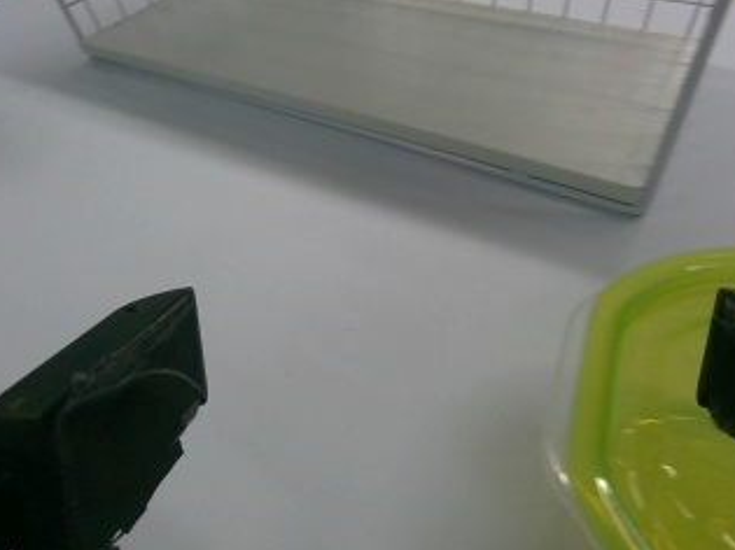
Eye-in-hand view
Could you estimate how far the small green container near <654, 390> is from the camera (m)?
The small green container near <654, 390> sits about 0.167 m away.
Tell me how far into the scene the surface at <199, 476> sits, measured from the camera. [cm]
17.3 cm, roughly.
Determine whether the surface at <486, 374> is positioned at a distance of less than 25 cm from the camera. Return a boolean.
True
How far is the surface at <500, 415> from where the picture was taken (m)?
That's 0.172 m.
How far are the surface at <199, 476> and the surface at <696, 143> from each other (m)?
It comes to 0.273 m.
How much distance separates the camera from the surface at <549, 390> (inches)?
6.9 in, roughly.
